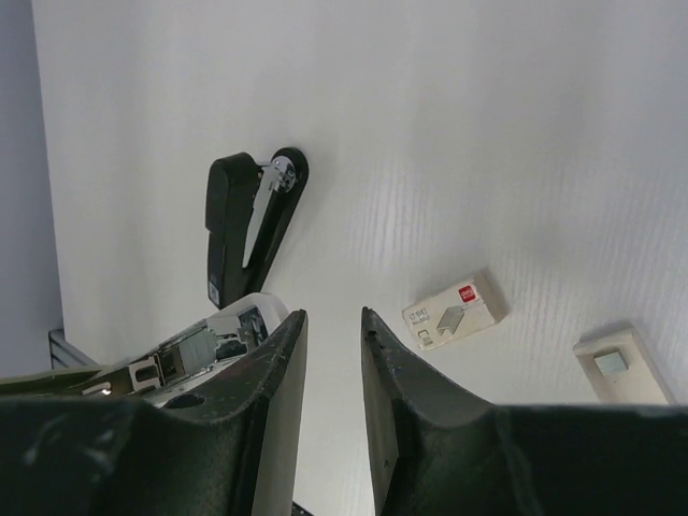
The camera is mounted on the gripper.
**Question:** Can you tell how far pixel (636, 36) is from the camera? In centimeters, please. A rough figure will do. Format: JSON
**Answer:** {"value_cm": 19}

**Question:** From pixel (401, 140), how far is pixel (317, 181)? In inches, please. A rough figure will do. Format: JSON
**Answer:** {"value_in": 3}

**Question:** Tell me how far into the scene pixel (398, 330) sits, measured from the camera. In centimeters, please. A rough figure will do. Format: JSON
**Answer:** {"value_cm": 30}

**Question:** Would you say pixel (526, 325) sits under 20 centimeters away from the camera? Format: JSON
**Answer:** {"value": false}

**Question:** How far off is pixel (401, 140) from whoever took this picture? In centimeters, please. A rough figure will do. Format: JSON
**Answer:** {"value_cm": 27}

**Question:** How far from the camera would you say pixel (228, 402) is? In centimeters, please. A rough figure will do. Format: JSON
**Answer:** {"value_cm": 7}

